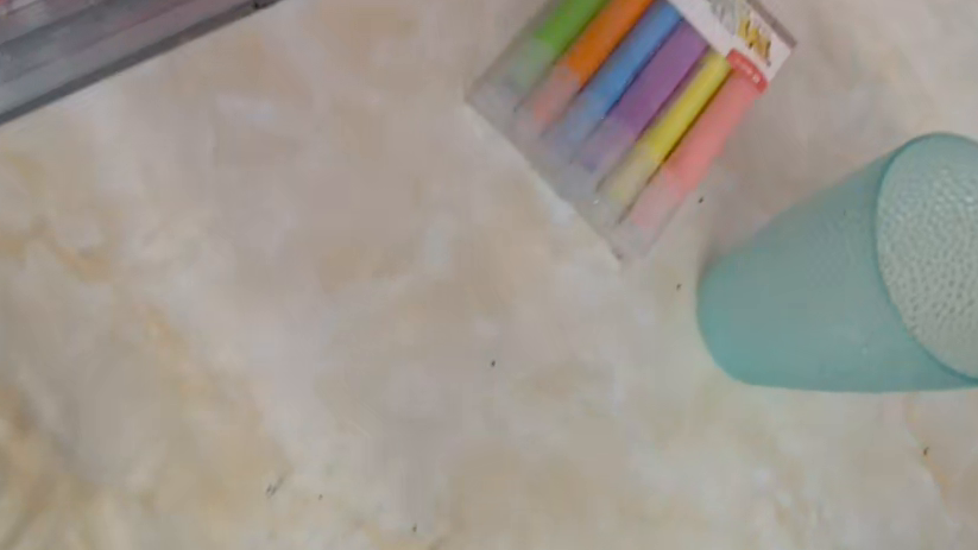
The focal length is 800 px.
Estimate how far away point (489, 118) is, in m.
0.344
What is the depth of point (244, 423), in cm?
28.9
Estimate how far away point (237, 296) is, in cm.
29.7
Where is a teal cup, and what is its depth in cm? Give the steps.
Location: (896, 283)
Opposite edges: (868, 165), (884, 389)
Apparent size = sqrt((884 - 868)^2 + (389 - 165)^2) = 225 px
True size: about 7.1 cm
Depth = focal length * true size / apparent size = 800 * 7.1 / 225 = 25.2 cm
